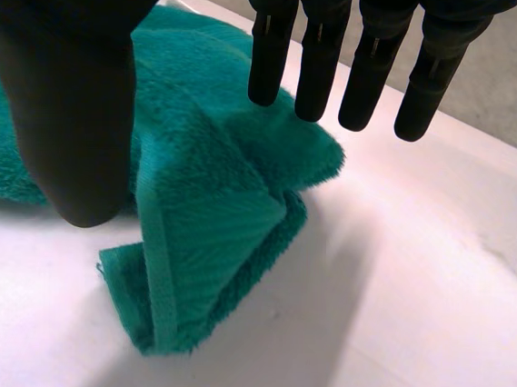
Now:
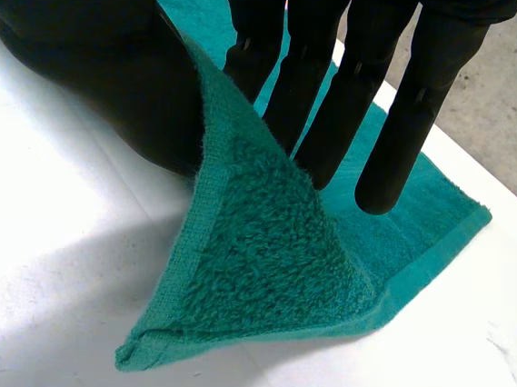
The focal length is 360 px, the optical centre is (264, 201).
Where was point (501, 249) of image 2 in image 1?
[469, 173]
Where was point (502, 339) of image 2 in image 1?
[496, 246]
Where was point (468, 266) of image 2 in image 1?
[449, 195]
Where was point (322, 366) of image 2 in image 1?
[370, 313]
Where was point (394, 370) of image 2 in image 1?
[425, 297]
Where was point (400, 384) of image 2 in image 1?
[433, 307]
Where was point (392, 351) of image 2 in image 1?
[418, 283]
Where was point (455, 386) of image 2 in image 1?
[475, 294]
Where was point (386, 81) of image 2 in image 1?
hidden
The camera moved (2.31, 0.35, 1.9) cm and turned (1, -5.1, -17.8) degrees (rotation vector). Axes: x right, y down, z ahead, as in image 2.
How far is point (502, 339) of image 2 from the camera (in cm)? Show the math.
Same point in image 1: (496, 246)
Lens distortion: small
With the camera's turn undone = (496, 246) rotated by (-1, 5.1, 17.8) degrees = (517, 334)
Disparity in x = 517 - 502 = 15 px
Pixels from centre = 517 - 264 = 253 px
Depth = (focal length · move right - pixels from centre · move ahead) / disparity = (360 · 2.31 - 253 · 1.9) / 15 = (831.6 - 480.7) / 15 = 350.9 / 15 = 23.4 cm
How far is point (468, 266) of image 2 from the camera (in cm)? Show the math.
Same point in image 1: (449, 195)
Lens distortion: small
With the camera's turn undone = (449, 195) rotated by (-1, 5.1, 17.8) degrees = (483, 266)
Disparity in x = 483 - 468 = 15 px
Pixels from centre = 483 - 264 = 219 px
Depth = (focal length · move right - pixels from centre · move ahead) / disparity = (360 · 2.31 - 219 · 1.9) / 15 = (831.6 - 416.1) / 15 = 415.5 / 15 = 27.7 cm
